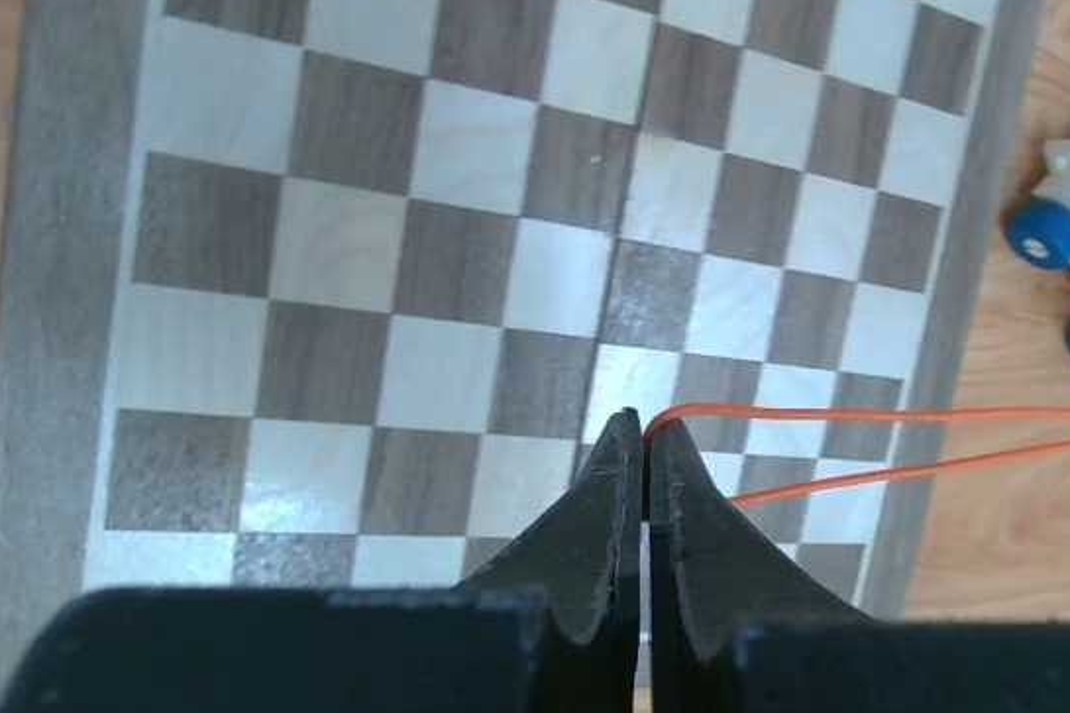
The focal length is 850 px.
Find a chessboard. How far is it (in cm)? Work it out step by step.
Pixel: (513, 138)
Edge pixels: (0, 286), (974, 286)
Apparent span = 974 - 0 = 974 px
Physical span ~ 28.5 cm
Depth = focal length * physical span / apparent span = 850 * 28.5 / 974 = 24.9 cm
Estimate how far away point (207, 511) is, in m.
0.214
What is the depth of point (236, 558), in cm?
21.8
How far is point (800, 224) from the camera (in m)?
0.269
